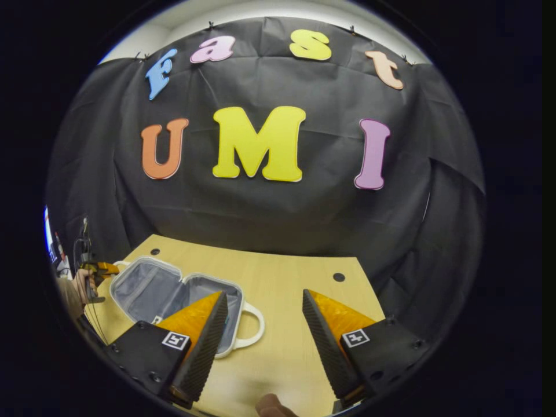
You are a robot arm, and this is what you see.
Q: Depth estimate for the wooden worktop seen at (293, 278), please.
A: It's roughly 707 mm from the lens.
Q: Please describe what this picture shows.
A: A wide-angle view shows a two-fingered gripper above a light wooden table with an open case on it, in front of a black backdrop bearing colourful letters.
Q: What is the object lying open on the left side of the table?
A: A small case
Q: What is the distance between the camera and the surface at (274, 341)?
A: The depth is 409 mm.
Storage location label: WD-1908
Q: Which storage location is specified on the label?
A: The specified storage location is WD-1908.
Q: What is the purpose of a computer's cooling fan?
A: A cooling fan moves air through the computer to keep its components from overheating.
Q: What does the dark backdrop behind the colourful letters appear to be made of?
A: Fabric
